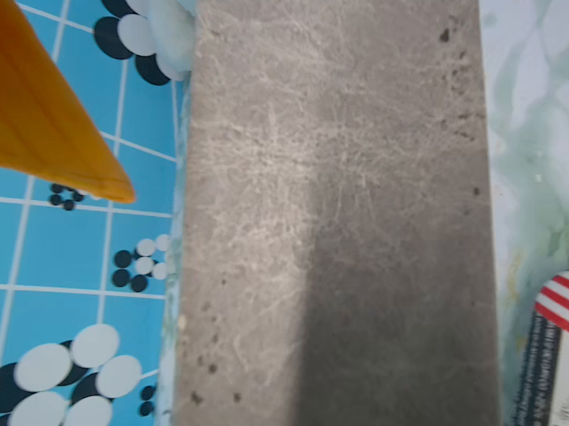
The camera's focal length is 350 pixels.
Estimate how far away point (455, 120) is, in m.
0.077
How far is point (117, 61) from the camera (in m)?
0.532
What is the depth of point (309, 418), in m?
0.069
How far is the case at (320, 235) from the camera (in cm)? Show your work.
Actual size ≈ 6.3 cm
Opposite edges: (184, 235), (491, 235)
Apparent size = 491 − 184 = 307 px
Distance = focal length × actual size / apparent size = 350 × 6.3 / 307 = 7.2 cm
